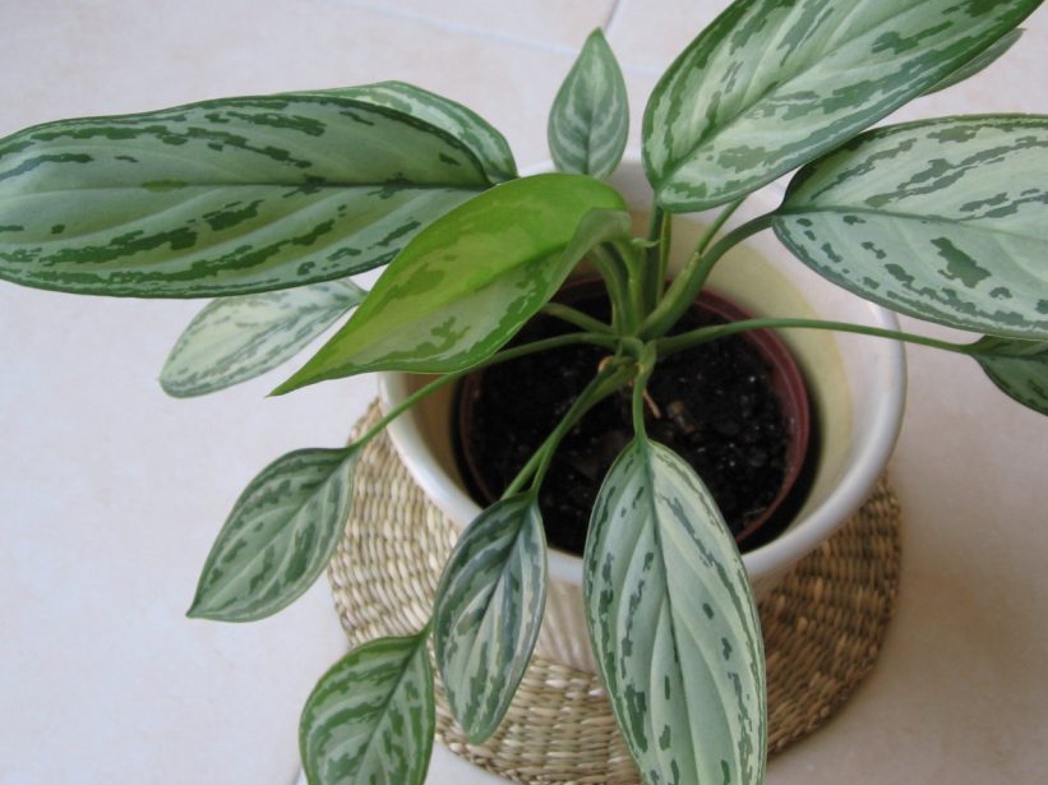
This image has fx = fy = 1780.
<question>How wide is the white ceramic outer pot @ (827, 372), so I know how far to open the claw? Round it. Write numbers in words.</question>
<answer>six inches</answer>
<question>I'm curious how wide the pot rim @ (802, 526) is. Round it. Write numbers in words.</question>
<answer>six inches</answer>
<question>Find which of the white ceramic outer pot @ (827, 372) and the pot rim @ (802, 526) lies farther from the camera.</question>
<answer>the white ceramic outer pot</answer>
